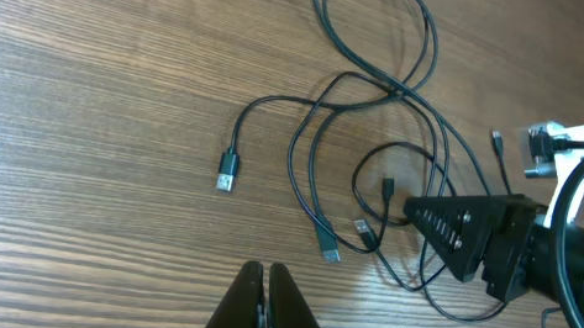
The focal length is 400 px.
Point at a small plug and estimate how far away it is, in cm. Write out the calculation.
Position in the image: (229, 160)
Edge pixels: (223, 190), (232, 148)
Size in pixels = sqrt((232 - 223)**2 + (190 - 148)**2) = 43 px
Physical size ~ 3.4 cm
Distance = focal length * physical size / size in pixels = 400 * 3.4 / 43 = 31.6 cm
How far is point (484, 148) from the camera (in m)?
0.452
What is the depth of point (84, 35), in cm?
30.0
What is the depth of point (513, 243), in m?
0.266
